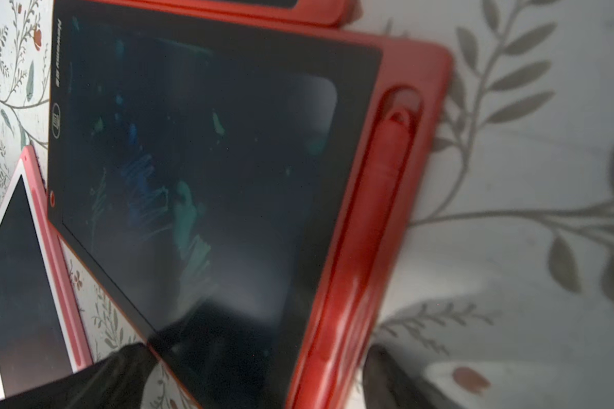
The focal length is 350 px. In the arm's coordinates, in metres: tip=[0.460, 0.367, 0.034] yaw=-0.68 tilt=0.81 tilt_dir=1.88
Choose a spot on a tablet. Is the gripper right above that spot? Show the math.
Tablet: pixel (204, 164)
Where the gripper would land: (281, 349)
Error right in the image ≈ -0.030 m
Error up in the image ≈ 0.052 m
Image right, in the arm's axes = (cos(yaw), sin(yaw)) = (cos(-0.68), sin(-0.68)) = (0.778, -0.629)
Image up, in the arm's axes = (-sin(yaw), cos(yaw)) = (0.629, 0.778)
Move = error right * image right + error up * image up = -0.030 * (0.778, -0.629) + 0.052 * (0.629, 0.778) = (0.009, 0.059) m
Target = tip + move = (0.460, 0.367) + (0.009, 0.059) = (0.469, 0.426) m
Distance to move = sqrt(0.009^2 + 0.059^2) = 0.060 m
Lined up (within 0.02 m)? 0.060 >= 0.02, so no
